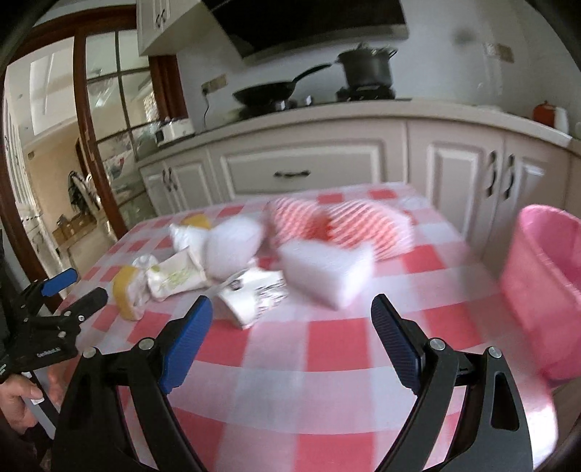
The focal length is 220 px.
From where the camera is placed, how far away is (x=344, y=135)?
22.72 inches

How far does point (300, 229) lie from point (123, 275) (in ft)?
0.775

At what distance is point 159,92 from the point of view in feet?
4.129

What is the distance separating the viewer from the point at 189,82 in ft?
4.246

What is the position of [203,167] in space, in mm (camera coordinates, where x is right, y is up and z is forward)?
(-398, 321, 908)

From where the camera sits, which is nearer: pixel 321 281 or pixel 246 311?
pixel 246 311

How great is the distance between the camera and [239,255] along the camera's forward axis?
0.842 ft

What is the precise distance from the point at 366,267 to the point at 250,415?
17.8 centimetres

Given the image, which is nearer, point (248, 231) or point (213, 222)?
point (248, 231)

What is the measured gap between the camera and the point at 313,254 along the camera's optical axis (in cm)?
22.0

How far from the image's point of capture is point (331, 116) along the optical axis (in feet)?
1.768

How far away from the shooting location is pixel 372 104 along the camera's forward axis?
1.545 feet

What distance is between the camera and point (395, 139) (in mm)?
516

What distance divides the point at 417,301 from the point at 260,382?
0.568ft

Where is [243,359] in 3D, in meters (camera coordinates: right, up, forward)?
(-0.046, -0.111, 0.184)

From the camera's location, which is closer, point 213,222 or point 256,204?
point 213,222

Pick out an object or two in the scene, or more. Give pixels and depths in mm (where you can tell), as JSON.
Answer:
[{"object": "pink bin", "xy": [545, 287]}, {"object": "crumpled paper cup", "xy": [251, 296], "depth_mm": 198}]

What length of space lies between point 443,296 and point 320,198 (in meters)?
0.338
